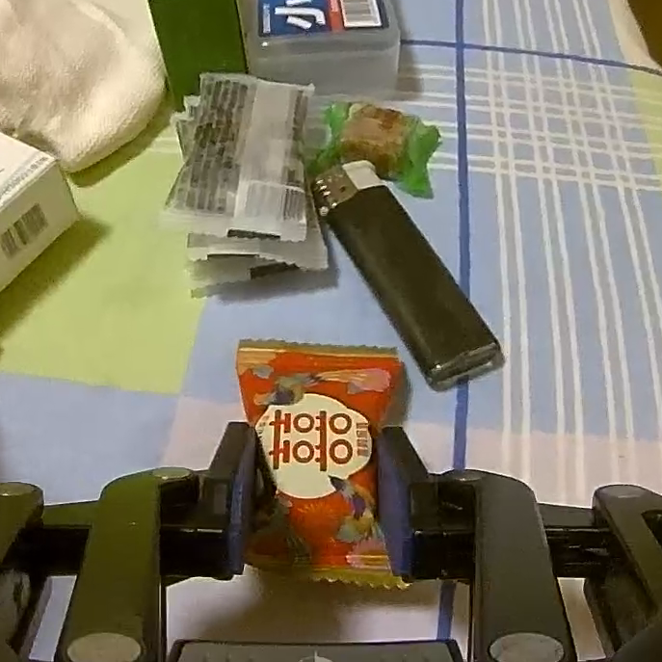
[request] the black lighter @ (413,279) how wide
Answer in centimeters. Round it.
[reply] Something like 2cm.
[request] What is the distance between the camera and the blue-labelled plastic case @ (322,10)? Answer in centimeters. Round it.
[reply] I'd estimate 26cm.
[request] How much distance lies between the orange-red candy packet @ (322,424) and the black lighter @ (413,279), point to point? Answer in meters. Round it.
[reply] 0.07m
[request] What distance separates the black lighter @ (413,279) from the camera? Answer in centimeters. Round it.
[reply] Somewhere near 20cm.
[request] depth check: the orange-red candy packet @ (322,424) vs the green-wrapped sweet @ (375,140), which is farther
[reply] Looks like the green-wrapped sweet.
